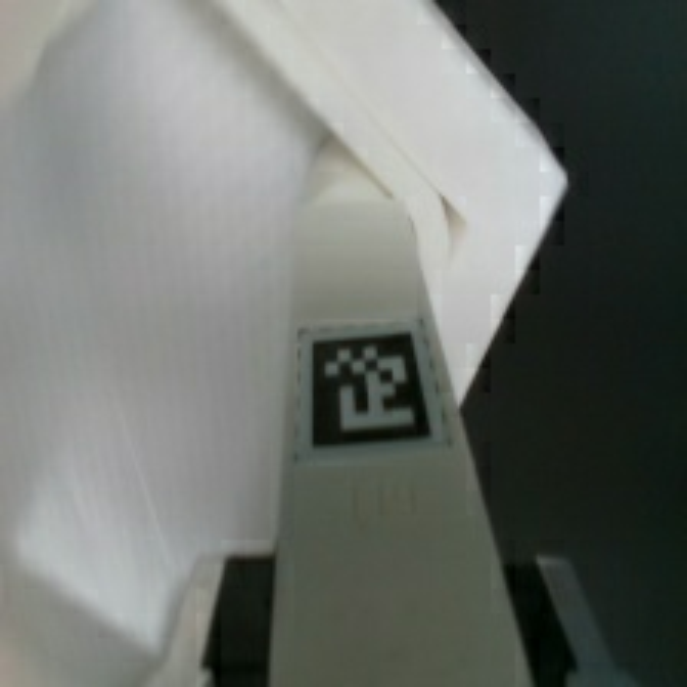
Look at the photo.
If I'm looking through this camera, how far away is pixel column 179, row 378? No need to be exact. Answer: Estimated at 19 cm.
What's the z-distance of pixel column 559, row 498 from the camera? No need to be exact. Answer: The depth is 21 cm.
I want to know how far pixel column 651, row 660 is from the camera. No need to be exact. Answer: I'd estimate 24 cm.
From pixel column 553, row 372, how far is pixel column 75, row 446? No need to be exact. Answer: ~19 cm
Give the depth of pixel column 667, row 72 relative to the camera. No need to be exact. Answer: I'd estimate 16 cm.
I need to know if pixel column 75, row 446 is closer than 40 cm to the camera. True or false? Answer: true
